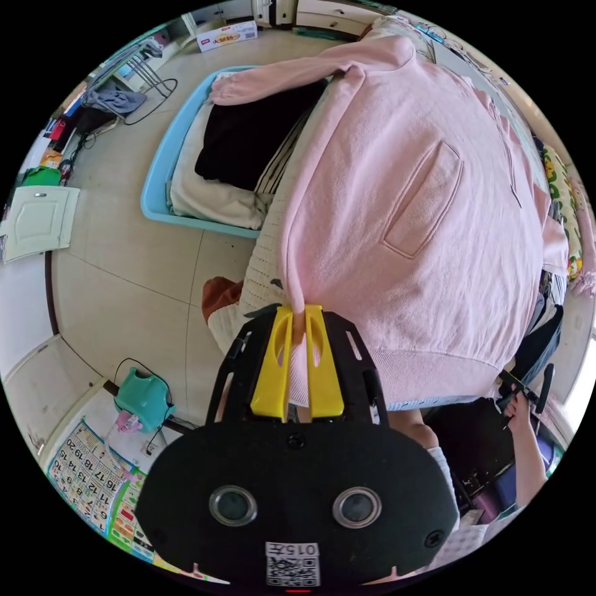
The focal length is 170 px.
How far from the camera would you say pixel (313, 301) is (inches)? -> 6.3 in
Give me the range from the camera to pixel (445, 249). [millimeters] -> 127 mm
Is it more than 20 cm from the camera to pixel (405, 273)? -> no
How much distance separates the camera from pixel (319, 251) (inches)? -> 6.0 in
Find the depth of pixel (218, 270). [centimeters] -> 60.6 cm
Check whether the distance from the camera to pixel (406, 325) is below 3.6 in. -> no
